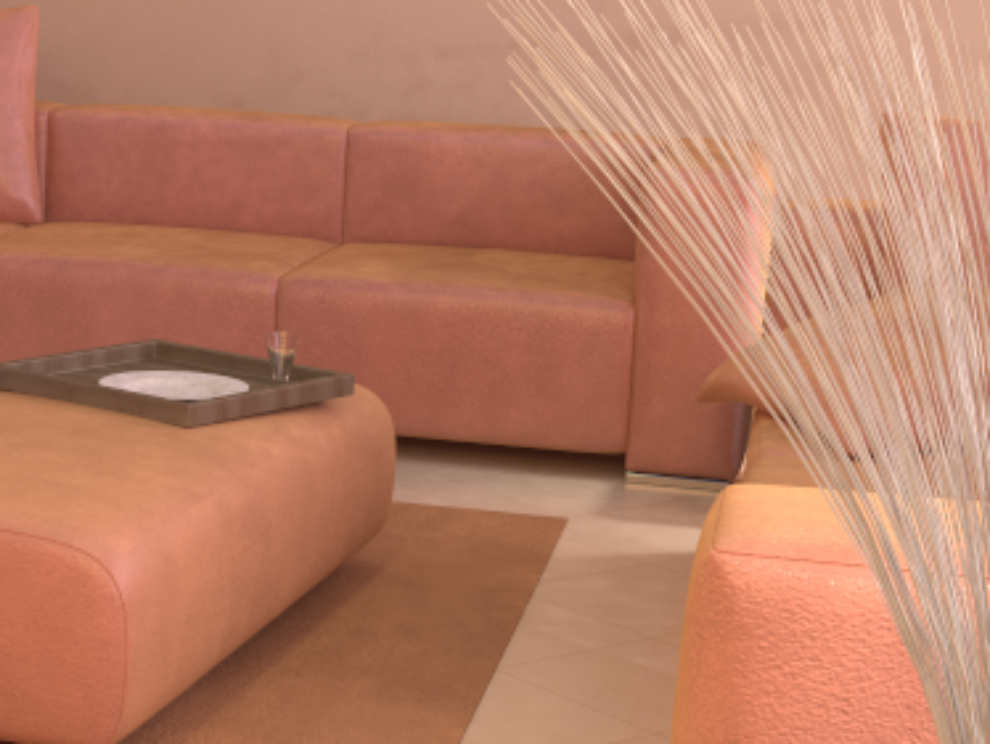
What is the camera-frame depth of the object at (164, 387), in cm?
374.8
